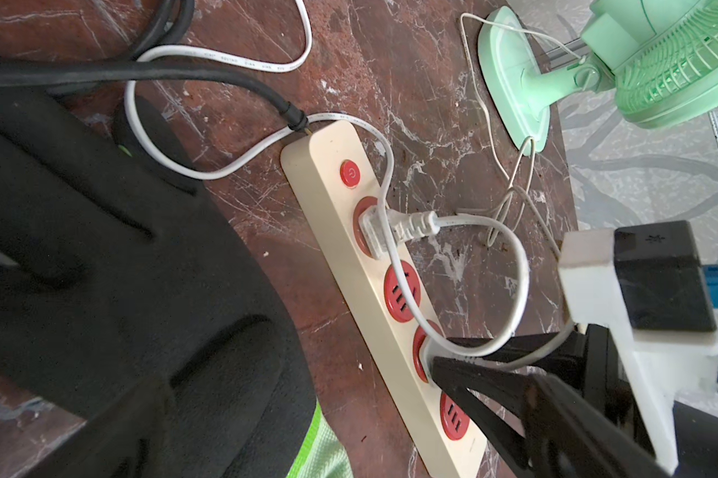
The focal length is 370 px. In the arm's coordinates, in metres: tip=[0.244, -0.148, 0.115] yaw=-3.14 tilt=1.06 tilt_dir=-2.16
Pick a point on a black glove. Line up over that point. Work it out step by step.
Black glove: pixel (47, 229)
Spot straight below the gripper: (189, 369)
Error right in the image ≈ -0.059 m
Error up in the image ≈ 0.046 m
Image right, in the arm's axes = (cos(yaw), sin(yaw)) = (cos(-3.14), sin(-3.14)) = (-1.000, -0.002)
Image up, in the arm's axes = (-sin(yaw), cos(yaw)) = (0.002, -1.000)
Move = error right × image right + error up × image up = -0.059 × (-1.000, -0.002) + 0.046 × (0.002, -1.000) = (0.059, -0.046) m
New position = tip + move = (0.244, -0.148) + (0.059, -0.046) = (0.303, -0.194) m
Distance to move = √(0.059² + (-0.046)²) = 0.075 m
Lined up before moving (within 0.02 m)? 0.075 ≥ 0.02, so no
